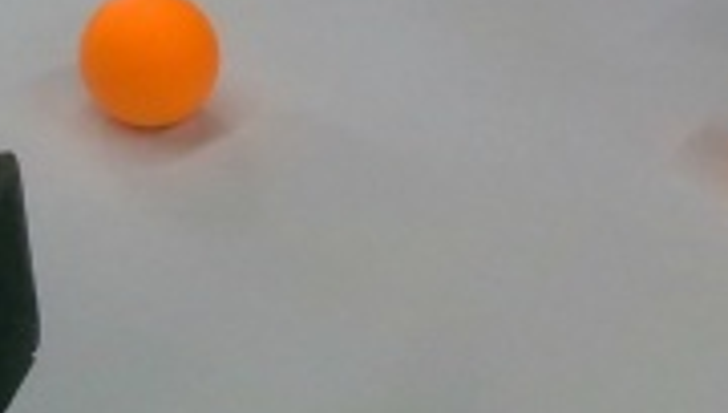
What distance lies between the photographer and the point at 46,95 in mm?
263

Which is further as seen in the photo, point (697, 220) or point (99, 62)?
point (697, 220)

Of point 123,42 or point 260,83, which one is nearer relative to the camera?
point 123,42

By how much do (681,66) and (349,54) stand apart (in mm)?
135

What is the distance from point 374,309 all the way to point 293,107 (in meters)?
0.089

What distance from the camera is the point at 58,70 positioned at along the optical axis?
0.899 feet

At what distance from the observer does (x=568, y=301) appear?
228 millimetres

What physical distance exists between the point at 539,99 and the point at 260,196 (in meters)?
0.117

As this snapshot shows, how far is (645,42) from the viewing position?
0.357 metres

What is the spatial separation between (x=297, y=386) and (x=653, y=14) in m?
0.266

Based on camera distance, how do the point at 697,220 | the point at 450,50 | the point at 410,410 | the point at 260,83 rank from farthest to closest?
the point at 450,50
the point at 260,83
the point at 697,220
the point at 410,410

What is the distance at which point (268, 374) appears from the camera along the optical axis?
19.4 centimetres

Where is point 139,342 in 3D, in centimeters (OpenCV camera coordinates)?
(-4.9, 2.9, 19.6)

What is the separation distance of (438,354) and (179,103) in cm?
10.0

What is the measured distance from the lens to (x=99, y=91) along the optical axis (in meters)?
0.240

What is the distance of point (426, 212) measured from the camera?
0.247 m

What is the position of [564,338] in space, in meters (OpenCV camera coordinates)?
(0.048, 0.031, 0.217)

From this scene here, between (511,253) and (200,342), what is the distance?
0.290 ft

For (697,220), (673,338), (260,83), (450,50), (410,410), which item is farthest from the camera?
(450,50)

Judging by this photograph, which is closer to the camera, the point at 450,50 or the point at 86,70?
the point at 86,70

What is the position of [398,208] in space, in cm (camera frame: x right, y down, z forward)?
(0.9, 0.0, 24.6)

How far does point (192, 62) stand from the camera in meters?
0.241

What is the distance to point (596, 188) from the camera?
270 mm
